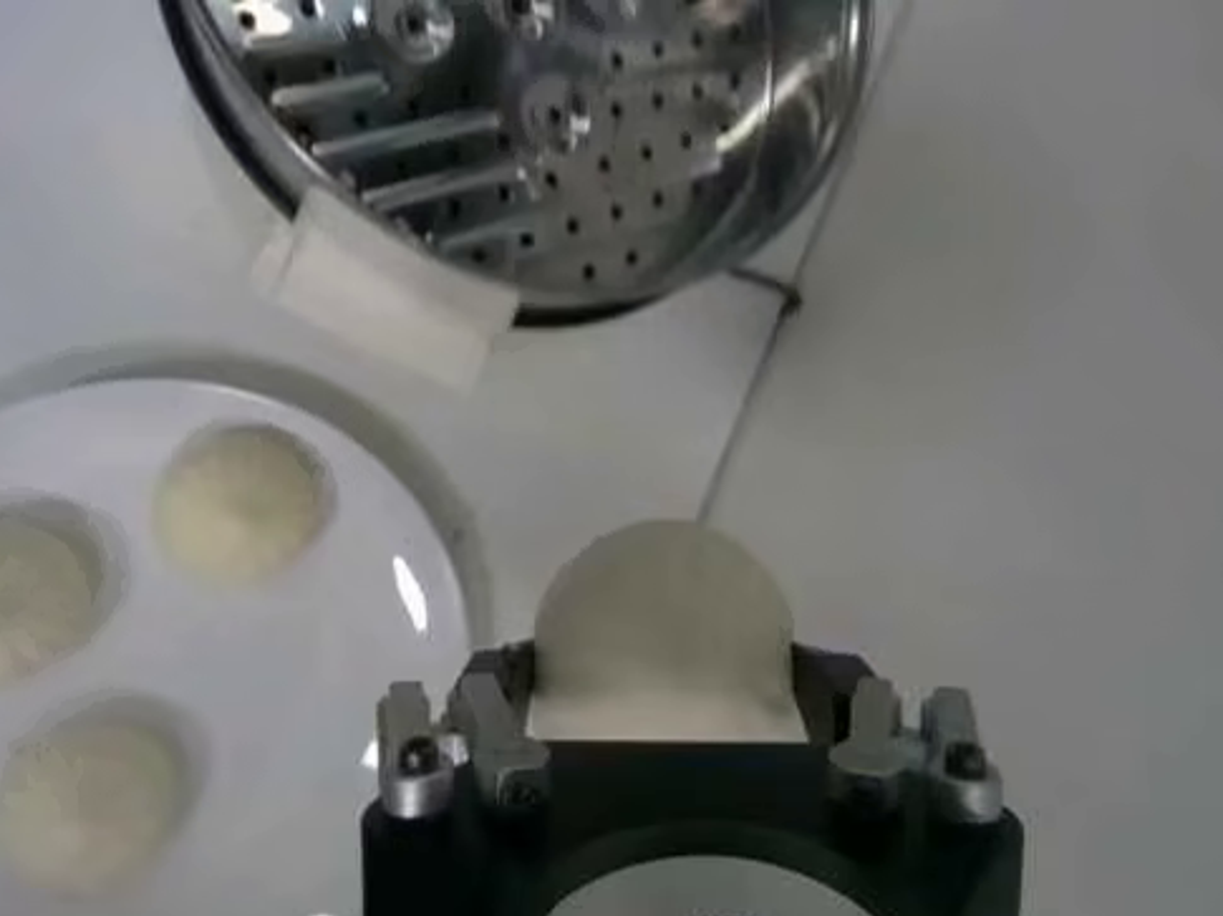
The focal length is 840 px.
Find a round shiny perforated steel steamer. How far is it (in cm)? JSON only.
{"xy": [583, 142], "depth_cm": 39.2}
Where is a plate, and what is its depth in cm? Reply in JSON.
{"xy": [258, 669], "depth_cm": 45.7}
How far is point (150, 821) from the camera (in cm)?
42.8
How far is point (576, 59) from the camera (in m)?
0.389
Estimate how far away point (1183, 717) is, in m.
0.783
